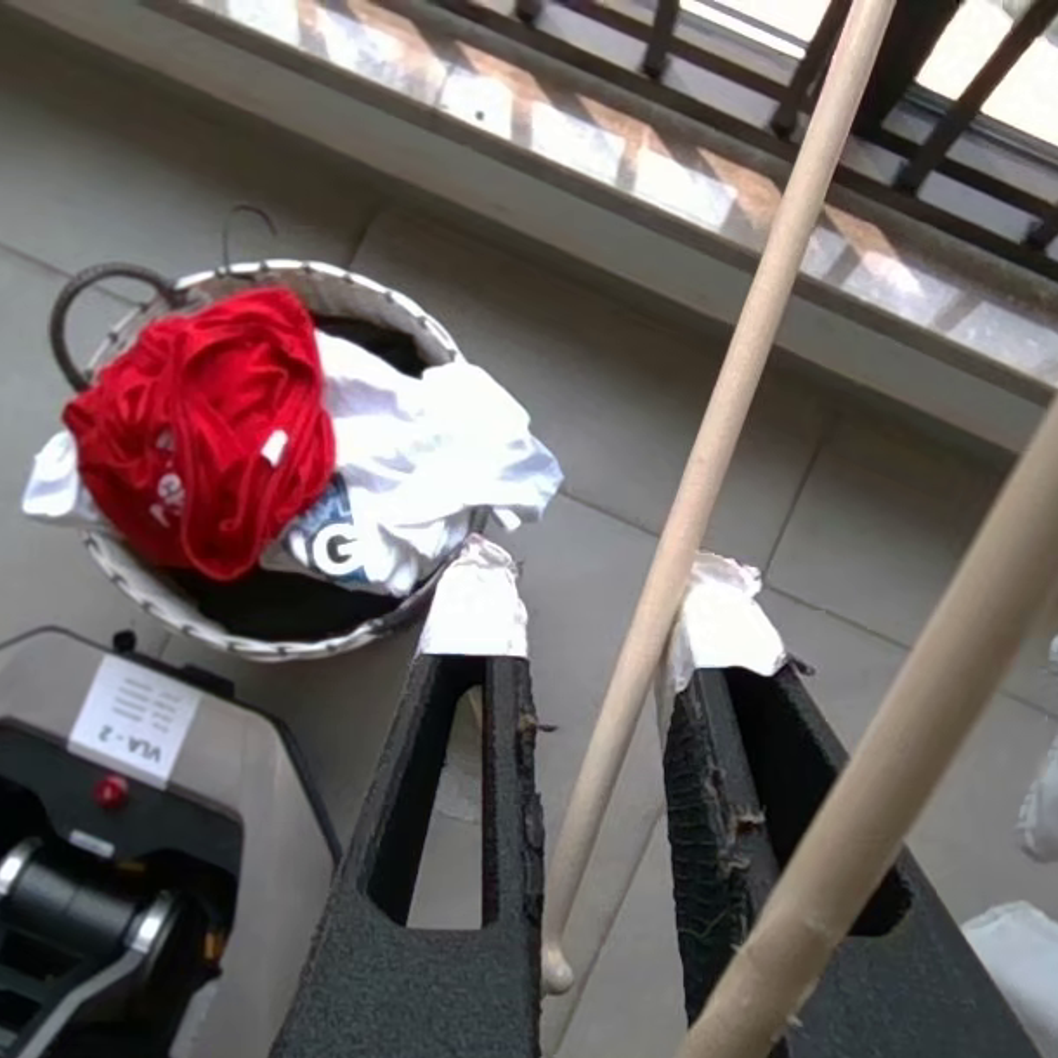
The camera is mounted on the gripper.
Right or left? Which way must the laundry basket at [333, 292] be moved for it to appear horizontally centred in the photo? Answer: Right.
In which horizontal direction must the red garment at [210, 387] be translated to be centred in the frame? Answer: Right.
Is the red garment at [210, 387] less than 9.7 centimeters in width? Yes or no? Answer: No.
